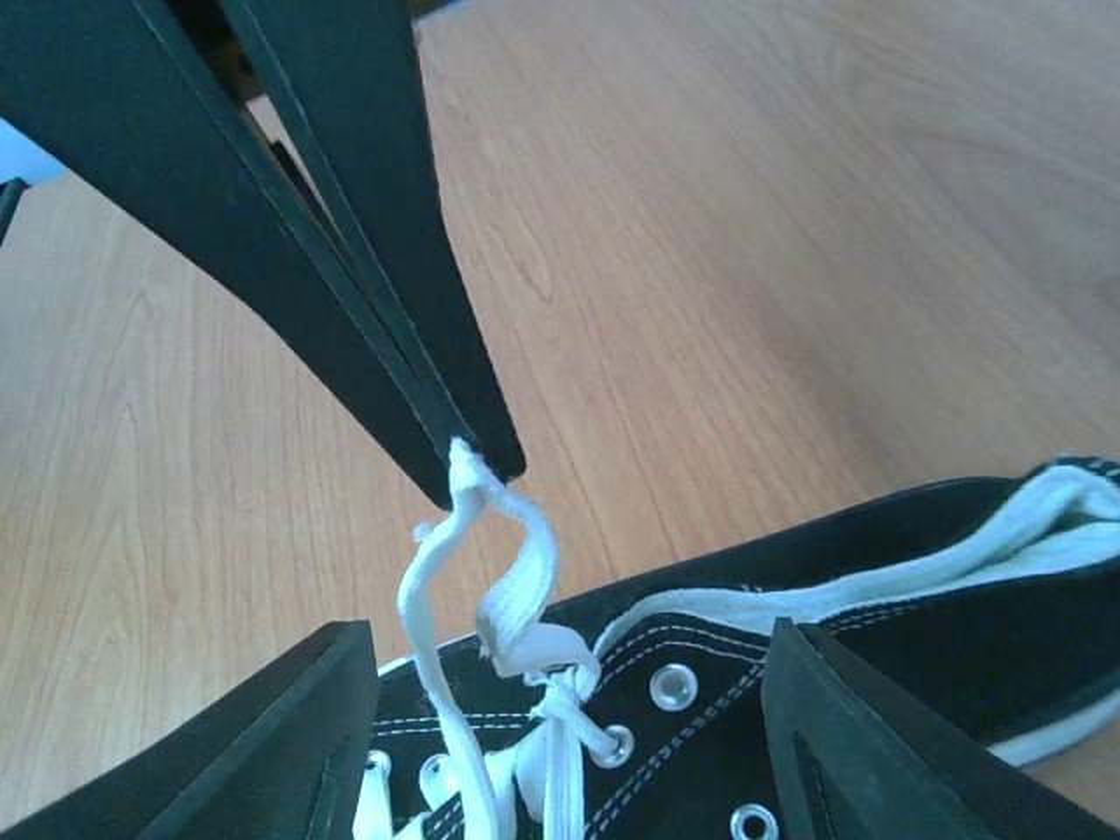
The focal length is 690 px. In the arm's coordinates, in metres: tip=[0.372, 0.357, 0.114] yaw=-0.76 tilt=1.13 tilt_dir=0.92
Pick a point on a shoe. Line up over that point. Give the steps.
Shoe: pixel (597, 718)
Where the gripper would land: (630, 745)
Gap right in the image ~ -0.006 m
Gap up in the image ~ 0.004 m
Image right, in the arm's axes = (cos(yaw), sin(yaw)) = (cos(-0.76), sin(-0.76)) = (0.725, -0.689)
Image up, in the arm's axes = (-sin(yaw), cos(yaw)) = (0.689, 0.725)
Move = gap right * image right + gap up * image up = -0.006 * (0.725, -0.689) + 0.004 * (0.689, 0.725) = (-0.002, 0.007) m
New position = tip + move = (0.372, 0.357) + (-0.002, 0.007) = (0.370, 0.364) m
Distance to move = sqrt((-0.002)**2 + 0.007**2) = 0.007 m
Already lined up (within 0.02 m)? 0.007 < 0.02, so yes
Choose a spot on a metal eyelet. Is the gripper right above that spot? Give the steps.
Metal eyelet: pixel (674, 686)
Where the gripper would land: (630, 745)
Gap right in the image ~ 0.010 m
Gap up in the image ~ 0.010 m
Image right, in the arm's axes = (cos(yaw), sin(yaw)) = (cos(-0.76), sin(-0.76)) = (0.725, -0.689)
Image up, in the arm's axes = (-sin(yaw), cos(yaw)) = (0.689, 0.725)
Move = gap right * image right + gap up * image up = 0.010 * (0.725, -0.689) + 0.010 * (0.689, 0.725) = (0.014, 0.000) m
New position = tip + move = (0.372, 0.357) + (0.014, 0.000) = (0.386, 0.357) m
Distance to move = sqrt(0.014**2 + 0.000**2) = 0.014 m
Lined up (within 0.02 m)? 0.014 < 0.02, so yes
